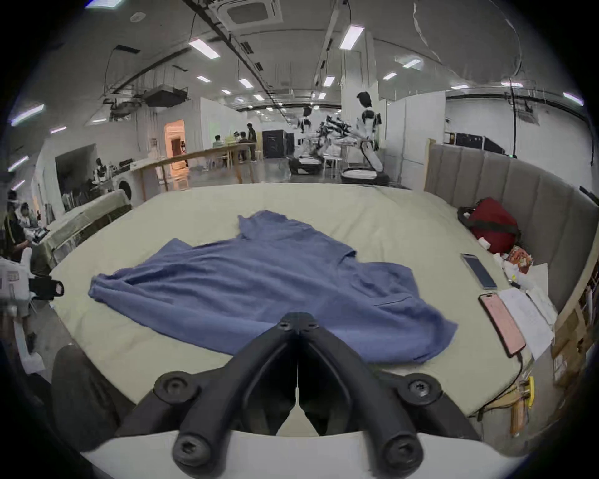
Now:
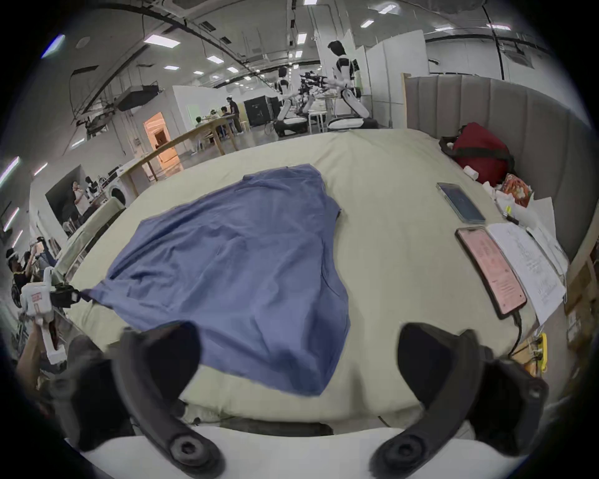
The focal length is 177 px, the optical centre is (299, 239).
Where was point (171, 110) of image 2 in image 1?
[193, 121]
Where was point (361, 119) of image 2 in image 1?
[375, 172]
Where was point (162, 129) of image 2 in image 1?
[179, 137]
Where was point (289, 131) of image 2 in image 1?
[302, 171]
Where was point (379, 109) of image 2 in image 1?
[390, 163]
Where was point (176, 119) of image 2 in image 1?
[196, 131]
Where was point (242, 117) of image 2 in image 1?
[258, 146]
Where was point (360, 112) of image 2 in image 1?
[375, 165]
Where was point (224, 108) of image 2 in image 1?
[243, 132]
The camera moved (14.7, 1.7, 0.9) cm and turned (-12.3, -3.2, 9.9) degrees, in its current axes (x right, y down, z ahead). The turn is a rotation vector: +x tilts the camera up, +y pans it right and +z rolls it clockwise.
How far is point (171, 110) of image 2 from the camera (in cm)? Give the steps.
Same point in image 1: (193, 121)
Lens distortion: too large to triangulate
Depth by eye ≈ 424.2 cm
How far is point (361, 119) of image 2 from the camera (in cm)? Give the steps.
Same point in image 1: (375, 172)
Lens distortion: too large to triangulate
Depth by eye ≈ 194.4 cm
